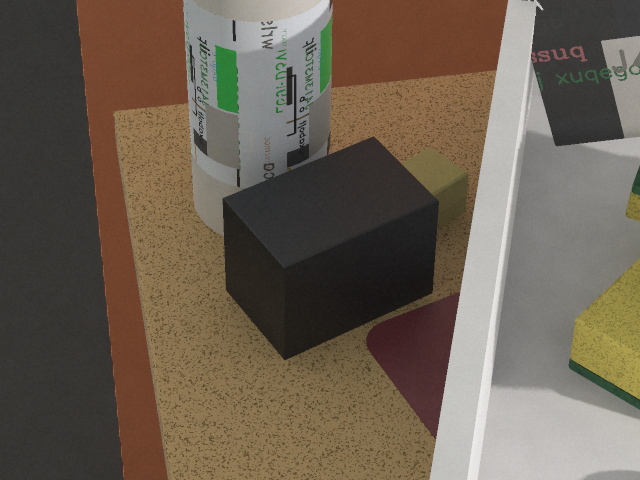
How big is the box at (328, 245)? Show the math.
True size ≈ 12.3 cm
Edge pixels: (227, 291), (434, 197)
Size in the image = √((434 - 227)² + (291 - 197)²) = 227 px
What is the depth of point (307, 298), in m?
0.939
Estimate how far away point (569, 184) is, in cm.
105.6
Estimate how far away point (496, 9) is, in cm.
134.1
